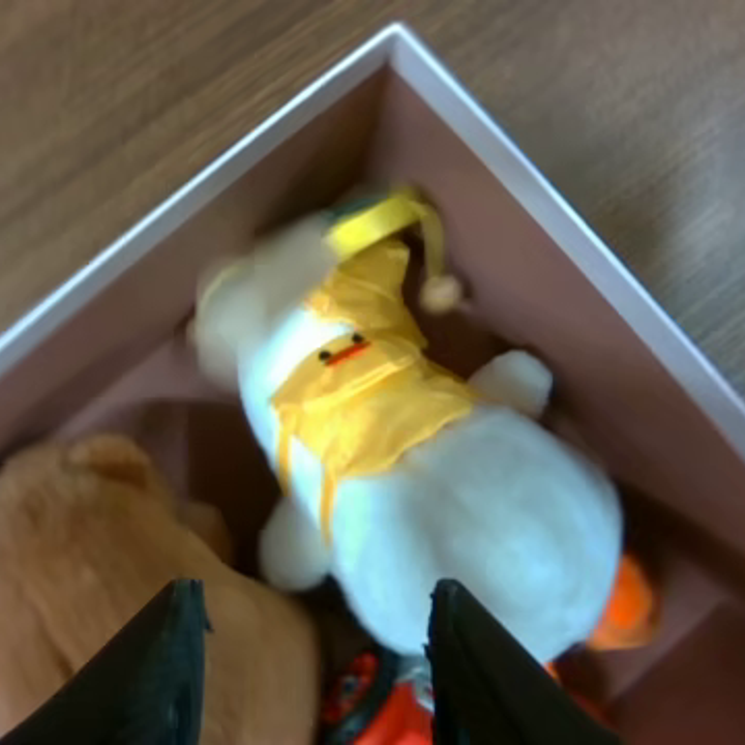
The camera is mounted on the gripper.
Along the image's horizontal, which way should someone push the white duck plush at pixel 437,489 to move it toward the brown plush at pixel 79,539, right or left? Answer: left
Reading across the image the way English is read, which one comes later, the brown plush at pixel 79,539 or the white duck plush at pixel 437,489? Answer: the white duck plush
